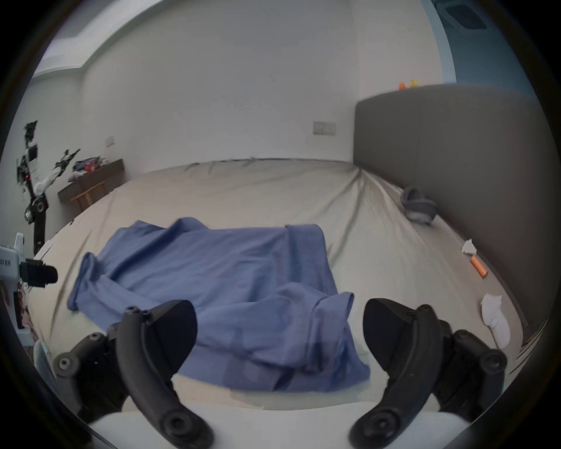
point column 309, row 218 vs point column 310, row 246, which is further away point column 309, row 218
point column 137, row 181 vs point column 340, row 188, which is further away point column 137, row 181
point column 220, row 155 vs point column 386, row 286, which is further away point column 220, row 155
